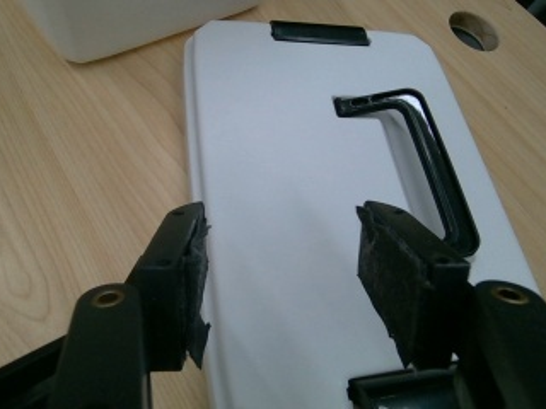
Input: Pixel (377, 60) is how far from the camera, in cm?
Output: 25.1cm.
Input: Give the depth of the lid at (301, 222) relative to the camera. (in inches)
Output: 7.3in.
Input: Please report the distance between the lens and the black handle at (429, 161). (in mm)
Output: 207mm.
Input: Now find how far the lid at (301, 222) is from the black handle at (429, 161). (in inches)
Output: 3.2in.
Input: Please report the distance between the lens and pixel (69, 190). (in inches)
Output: 7.5in.
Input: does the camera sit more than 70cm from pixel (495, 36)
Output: No.
